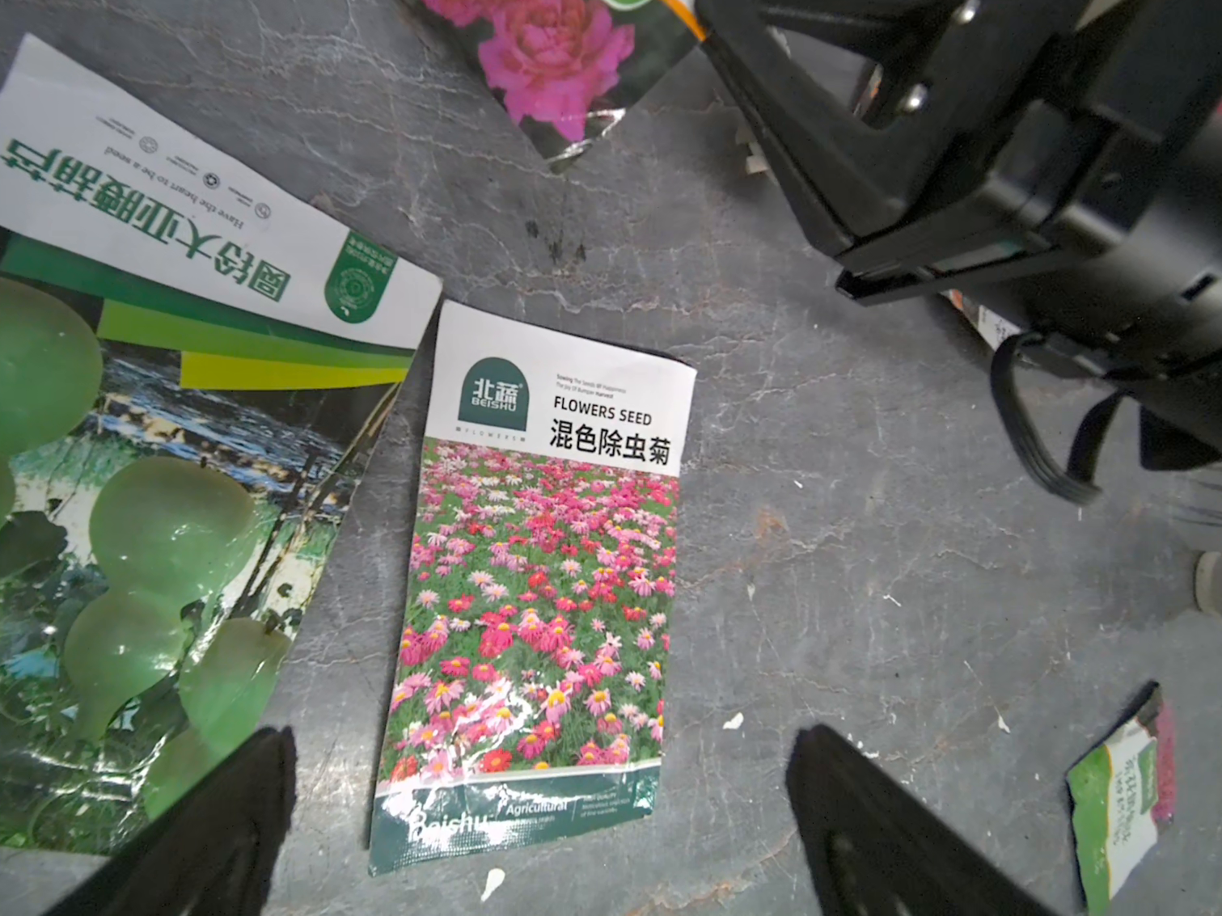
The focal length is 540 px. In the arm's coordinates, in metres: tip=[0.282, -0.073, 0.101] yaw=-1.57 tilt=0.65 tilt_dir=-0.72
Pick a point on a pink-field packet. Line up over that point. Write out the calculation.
Pink-field packet: pixel (525, 708)
Going straight down, the gripper lands at: (416, 605)
Gap right in the image ≈ 0.039 m
Gap up in the image ≈ -0.040 m
Image right, in the arm's axes = (cos(yaw), sin(yaw)) = (cos(-1.57), sin(-1.57)) = (0.001, -1.000)
Image up, in the arm's axes = (-sin(yaw), cos(yaw)) = (1.000, 0.001)
Move = gap right × image right + gap up × image up = 0.039 × (0.001, -1.000) + (-0.040) × (1.000, 0.001) = (-0.040, -0.039) m
Goal = tip + move = (0.282, -0.073) + (-0.040, -0.039) = (0.242, -0.112) m
Length of the move = √((-0.040)² + (-0.039)²) = 0.056 m
Lined up to begin with (within 0.02 m)? 0.056 ≥ 0.02, so no
